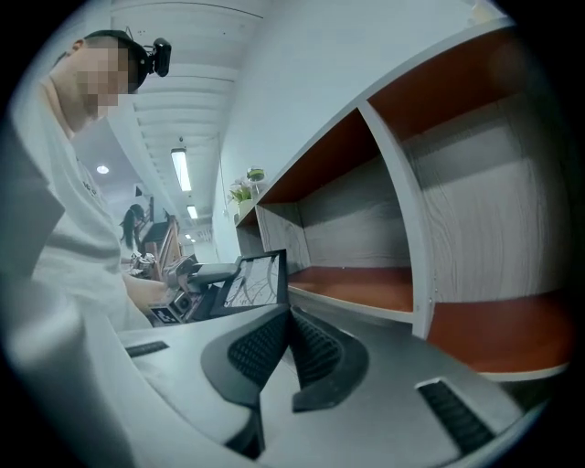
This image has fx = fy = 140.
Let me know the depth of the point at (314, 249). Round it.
15 inches

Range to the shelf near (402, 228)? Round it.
8 inches

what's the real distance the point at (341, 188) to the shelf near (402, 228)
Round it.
6 inches

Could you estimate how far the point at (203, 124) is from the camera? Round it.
52 inches

